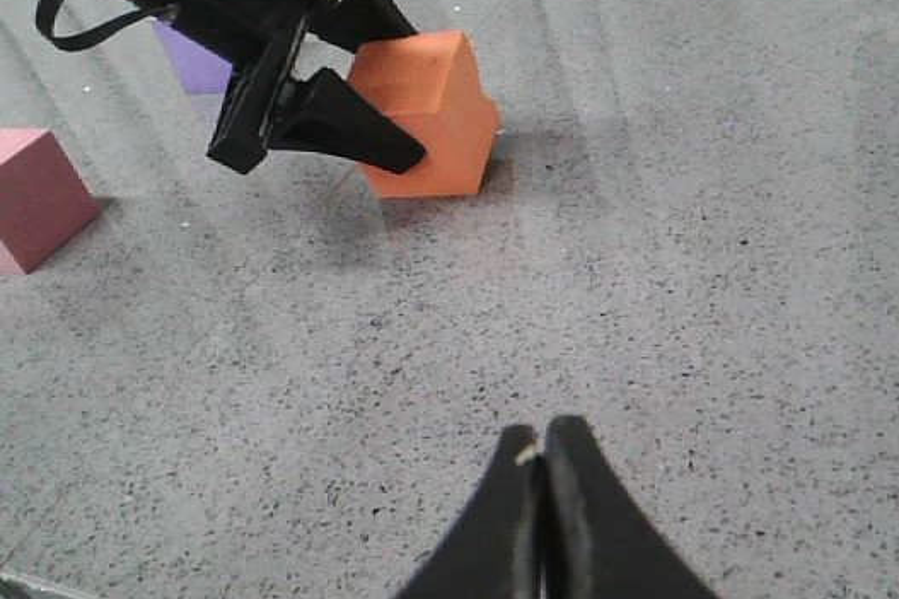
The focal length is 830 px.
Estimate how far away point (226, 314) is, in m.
0.408
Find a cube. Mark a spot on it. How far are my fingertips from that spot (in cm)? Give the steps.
Where the fingertips would meet: at (557, 484), depth ≈ 11.7 cm
Cube: at (440, 106), depth ≈ 40.7 cm
Ahead = object depth − fingertip depth = 40.7 − 11.7 = 29.0 cm
Right of the fingertips ≈ -5.5 cm
Down from the fingertips ≈ -10.5 cm
Distance = √(ahead² + right² + down²) = √(29.0² + (-5.5)² + (-10.5)²) = 31.3 cm
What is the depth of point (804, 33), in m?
0.500
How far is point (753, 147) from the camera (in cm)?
41.6
